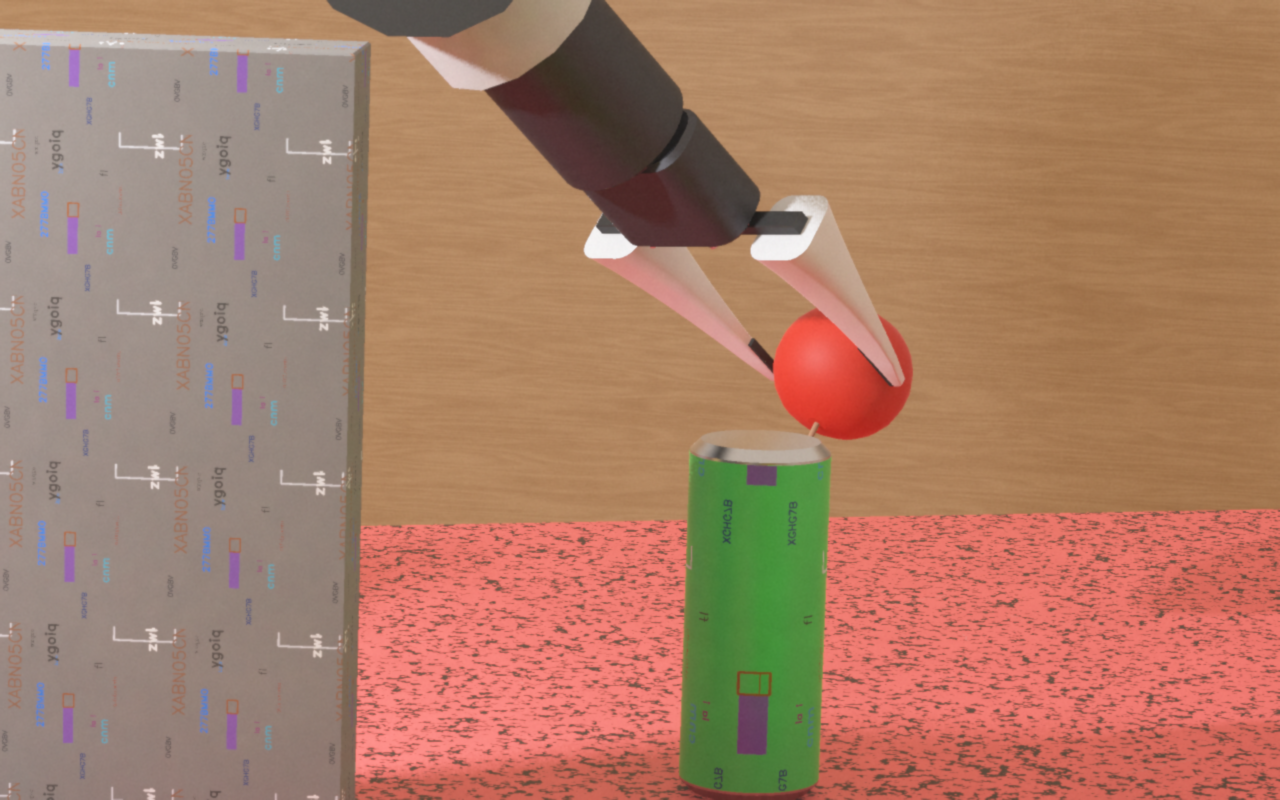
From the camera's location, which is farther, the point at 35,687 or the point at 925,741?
the point at 925,741

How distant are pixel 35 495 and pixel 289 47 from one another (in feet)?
0.56

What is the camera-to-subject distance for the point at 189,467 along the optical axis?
137.8cm

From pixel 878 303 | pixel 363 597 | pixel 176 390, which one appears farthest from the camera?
pixel 878 303

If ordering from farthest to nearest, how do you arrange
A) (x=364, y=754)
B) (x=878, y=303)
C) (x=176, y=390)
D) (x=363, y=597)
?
(x=878, y=303) → (x=363, y=597) → (x=364, y=754) → (x=176, y=390)

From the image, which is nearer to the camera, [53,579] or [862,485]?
[53,579]

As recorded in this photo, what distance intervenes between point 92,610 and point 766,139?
262.8 cm

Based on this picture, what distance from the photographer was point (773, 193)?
3984 millimetres

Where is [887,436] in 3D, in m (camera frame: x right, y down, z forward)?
(0.238, 0.035, 4.006)

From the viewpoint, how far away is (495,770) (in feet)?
5.22

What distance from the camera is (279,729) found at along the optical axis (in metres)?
1.39

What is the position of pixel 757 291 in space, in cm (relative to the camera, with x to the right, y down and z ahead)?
(11.3, -10.4, 400.1)

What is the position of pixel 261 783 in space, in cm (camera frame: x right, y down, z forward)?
(-12.7, 12.9, 139.4)

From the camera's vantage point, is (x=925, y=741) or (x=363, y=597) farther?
(x=363, y=597)

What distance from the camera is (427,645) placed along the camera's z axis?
180.2 centimetres

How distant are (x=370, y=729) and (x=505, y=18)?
11.35 inches

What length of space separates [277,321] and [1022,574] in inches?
27.74

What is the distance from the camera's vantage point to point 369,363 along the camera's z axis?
406.3 cm

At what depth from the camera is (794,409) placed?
1775mm

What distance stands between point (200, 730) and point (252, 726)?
0.02 meters

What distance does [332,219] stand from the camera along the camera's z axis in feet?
4.47

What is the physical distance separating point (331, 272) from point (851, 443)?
2.67 meters

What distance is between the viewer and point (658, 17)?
3.97 metres
